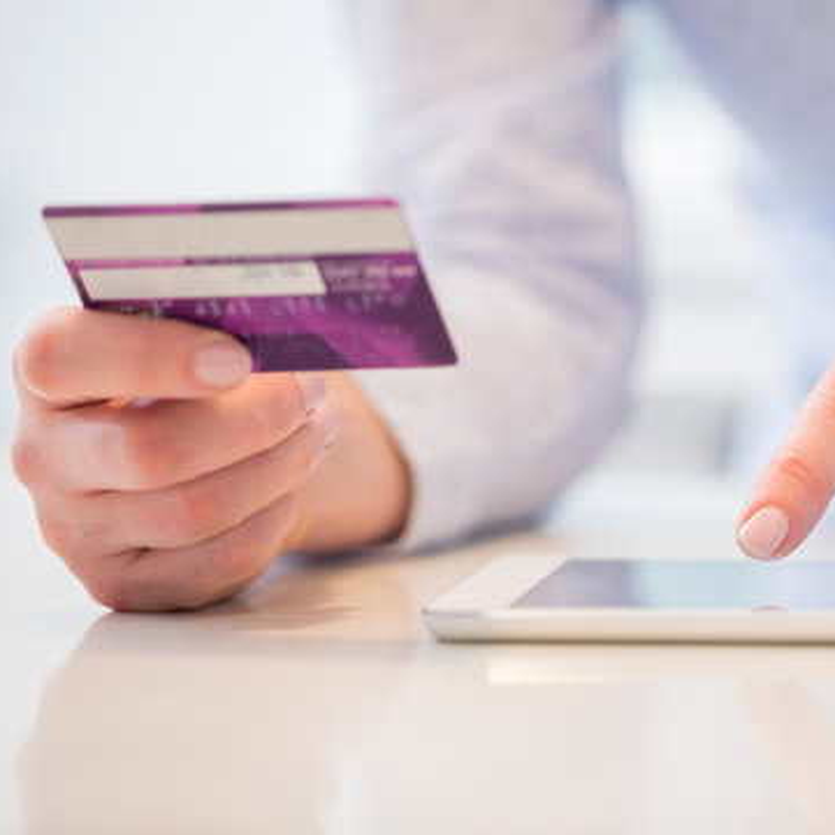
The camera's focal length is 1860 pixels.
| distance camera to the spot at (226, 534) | 49.6 centimeters |
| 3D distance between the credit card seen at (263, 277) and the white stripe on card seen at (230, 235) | 1.3 centimeters |
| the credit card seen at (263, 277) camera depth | 43.2 centimeters |
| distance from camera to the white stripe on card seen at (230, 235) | 42.5 centimeters |
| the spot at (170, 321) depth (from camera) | 45.0 centimeters |
